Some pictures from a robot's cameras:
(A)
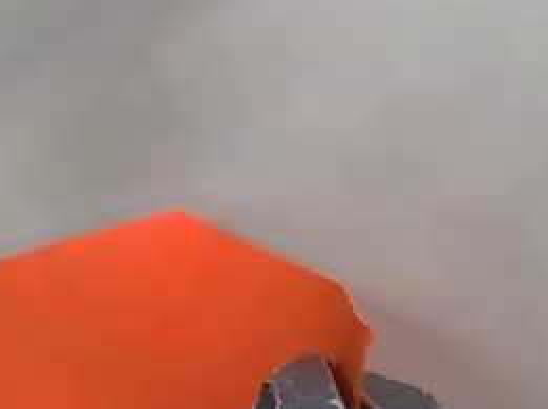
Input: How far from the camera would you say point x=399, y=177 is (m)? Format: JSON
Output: {"estimate_m": 0.136}
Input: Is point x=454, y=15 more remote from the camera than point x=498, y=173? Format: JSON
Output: {"estimate": true}
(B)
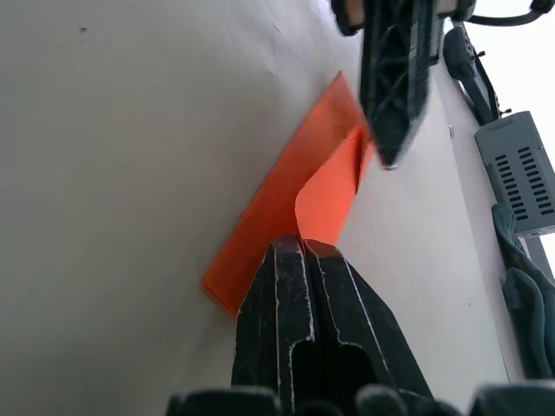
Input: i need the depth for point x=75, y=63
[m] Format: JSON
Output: {"estimate_m": 0.089}
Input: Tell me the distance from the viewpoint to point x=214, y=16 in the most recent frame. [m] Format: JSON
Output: {"estimate_m": 0.135}
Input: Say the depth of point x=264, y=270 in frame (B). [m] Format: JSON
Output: {"estimate_m": 0.076}
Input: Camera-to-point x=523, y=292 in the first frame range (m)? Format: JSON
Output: {"estimate_m": 0.116}
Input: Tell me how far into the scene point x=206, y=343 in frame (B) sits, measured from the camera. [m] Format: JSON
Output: {"estimate_m": 0.091}
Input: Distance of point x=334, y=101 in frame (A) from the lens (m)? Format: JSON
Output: {"estimate_m": 0.152}
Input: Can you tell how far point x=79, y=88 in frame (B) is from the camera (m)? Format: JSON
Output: {"estimate_m": 0.087}
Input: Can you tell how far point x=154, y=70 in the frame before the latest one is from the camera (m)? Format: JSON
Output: {"estimate_m": 0.182}
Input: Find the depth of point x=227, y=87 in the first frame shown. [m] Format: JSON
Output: {"estimate_m": 0.168}
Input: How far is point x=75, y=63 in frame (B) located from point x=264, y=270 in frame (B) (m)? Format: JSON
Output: {"estimate_m": 0.074}
